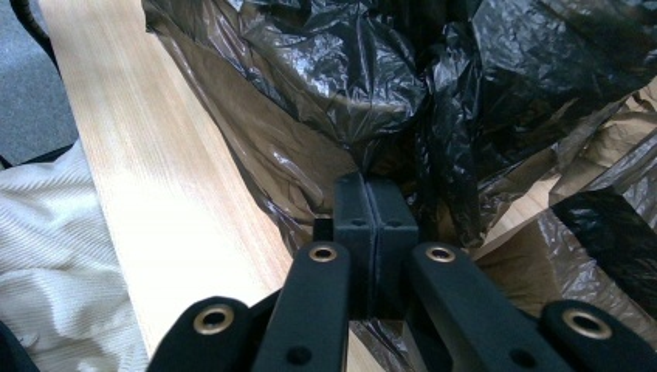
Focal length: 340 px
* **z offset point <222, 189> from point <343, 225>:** 156 mm
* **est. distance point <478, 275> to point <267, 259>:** 164 mm
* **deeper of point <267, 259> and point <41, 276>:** Point <41, 276>
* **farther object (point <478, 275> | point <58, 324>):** Point <58, 324>
